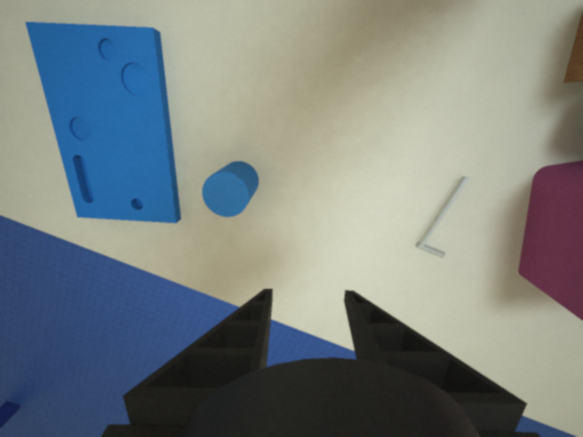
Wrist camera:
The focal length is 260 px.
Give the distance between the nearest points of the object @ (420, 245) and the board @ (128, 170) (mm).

259 mm

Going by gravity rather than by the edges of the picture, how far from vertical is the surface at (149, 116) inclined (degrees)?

90°

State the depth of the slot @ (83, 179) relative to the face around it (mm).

10 mm

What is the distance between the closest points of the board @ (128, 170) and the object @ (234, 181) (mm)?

47 mm

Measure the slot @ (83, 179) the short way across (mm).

12 mm

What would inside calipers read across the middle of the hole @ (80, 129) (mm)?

21 mm

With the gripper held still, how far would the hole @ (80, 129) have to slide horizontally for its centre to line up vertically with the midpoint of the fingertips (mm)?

226 mm

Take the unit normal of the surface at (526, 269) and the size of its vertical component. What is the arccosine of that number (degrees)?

90°

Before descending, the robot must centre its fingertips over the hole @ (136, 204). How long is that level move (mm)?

174 mm

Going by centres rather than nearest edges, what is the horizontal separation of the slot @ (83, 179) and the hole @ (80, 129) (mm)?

50 mm

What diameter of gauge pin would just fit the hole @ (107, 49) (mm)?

16 mm

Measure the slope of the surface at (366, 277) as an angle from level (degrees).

0°

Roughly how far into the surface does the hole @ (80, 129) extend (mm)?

3 mm

